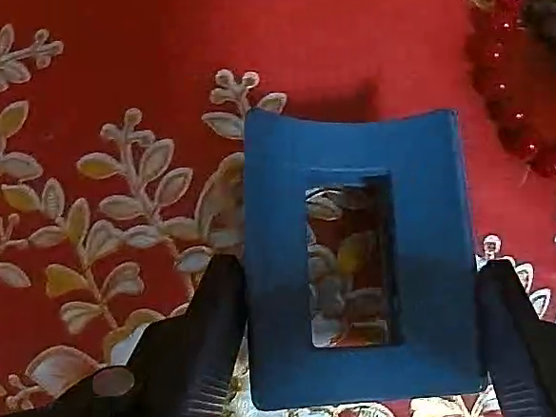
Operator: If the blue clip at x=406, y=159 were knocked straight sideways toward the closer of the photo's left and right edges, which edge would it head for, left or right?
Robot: right
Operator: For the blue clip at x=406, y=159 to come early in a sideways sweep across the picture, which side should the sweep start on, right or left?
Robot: right
